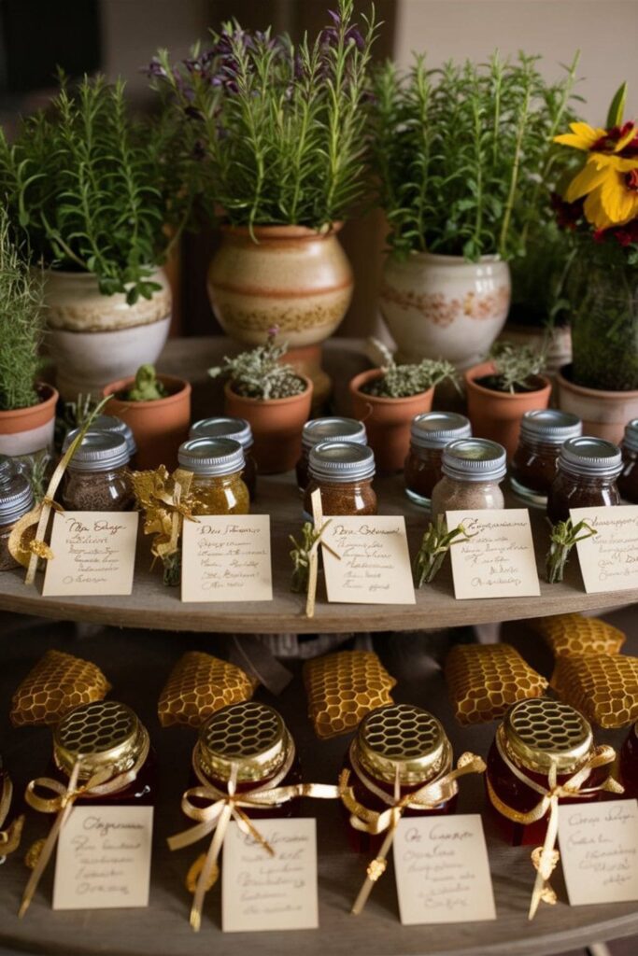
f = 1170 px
How far away does the handwritten note card at column 271, row 878 sit from the point where this was shot (metres)? -> As far as I can tell, the handwritten note card at column 271, row 878 is 0.786 meters from the camera.
How far into the scene is the small terracotta pot at column 388, row 420, counting from the camera (metres)? -> As far as I can tell, the small terracotta pot at column 388, row 420 is 0.931 meters from the camera.
Is the gold ribbon bow at column 552, row 808 or is point column 551, row 323 the farther one from the camera? -> Of the two, the gold ribbon bow at column 552, row 808 and point column 551, row 323, the farther is point column 551, row 323.
At what distance from the camera does point column 205, row 154 appear (metres)? -> Looking through the camera, point column 205, row 154 is about 0.993 meters away.
What depth does the camera see point column 547, row 597 at (metres)? -> The range from the camera to point column 547, row 597 is 0.793 meters.
Is it more than 0.5 meters from the camera to point column 329, row 574? -> yes
Give an estimate of the distance between the small terracotta pot at column 388, row 420 and the gold ribbon bow at column 552, row 808. Answer in metres. -> The small terracotta pot at column 388, row 420 and the gold ribbon bow at column 552, row 808 sit about 0.321 meters from each other.
